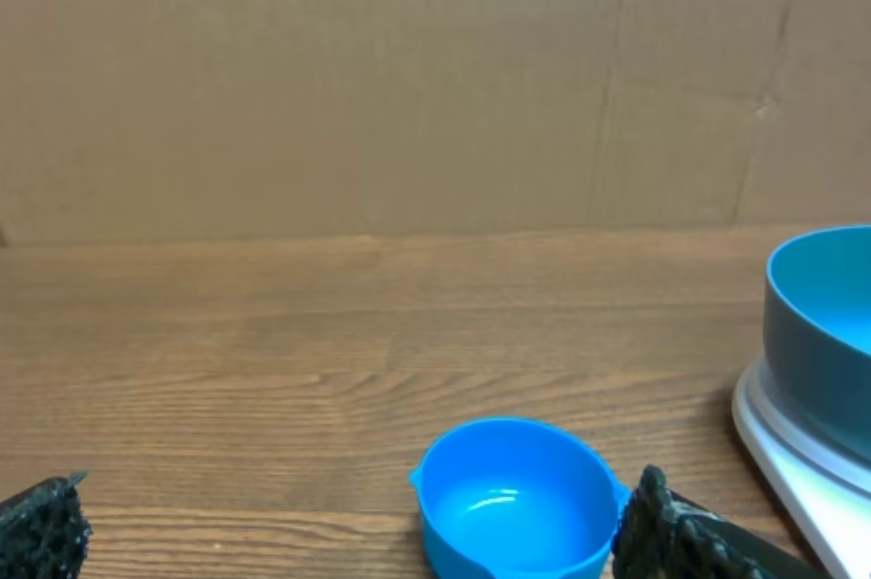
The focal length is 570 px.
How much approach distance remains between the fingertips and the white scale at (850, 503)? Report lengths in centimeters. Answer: About 12.1 cm.
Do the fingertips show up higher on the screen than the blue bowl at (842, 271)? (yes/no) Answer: No.
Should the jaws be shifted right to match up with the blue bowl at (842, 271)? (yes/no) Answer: Yes.
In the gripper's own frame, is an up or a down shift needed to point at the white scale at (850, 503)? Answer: Down.
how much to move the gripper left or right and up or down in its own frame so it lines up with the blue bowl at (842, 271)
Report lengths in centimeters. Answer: Right: 27.5 cm; down: 4.9 cm.
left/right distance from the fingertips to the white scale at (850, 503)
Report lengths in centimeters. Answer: Right: 22.4 cm.
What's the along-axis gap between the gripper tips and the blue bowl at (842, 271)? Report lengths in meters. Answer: About 0.228 m.
